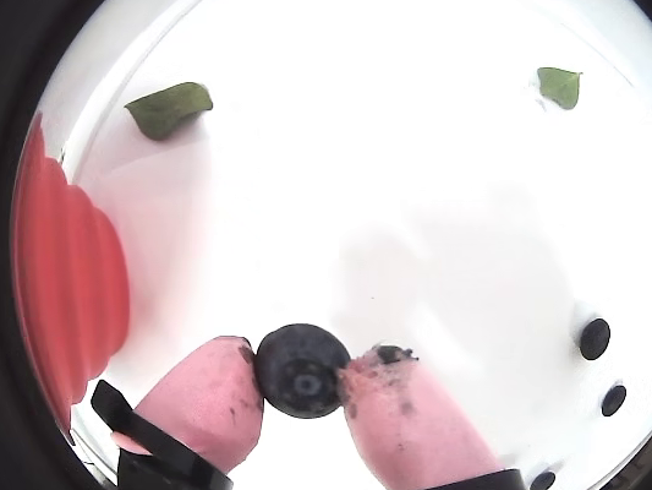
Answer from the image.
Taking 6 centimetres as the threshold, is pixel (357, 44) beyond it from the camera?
Yes.
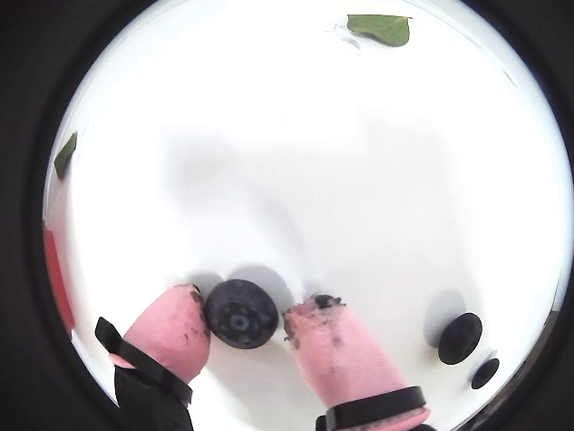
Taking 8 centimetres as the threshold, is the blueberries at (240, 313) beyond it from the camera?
Yes.
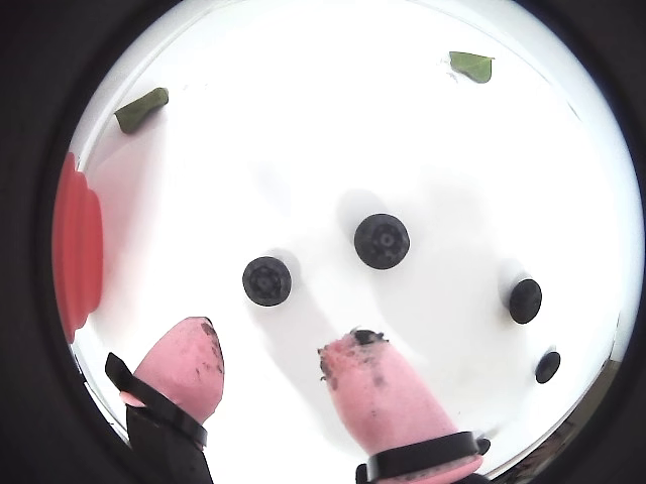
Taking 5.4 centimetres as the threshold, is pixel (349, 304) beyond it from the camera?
Yes.
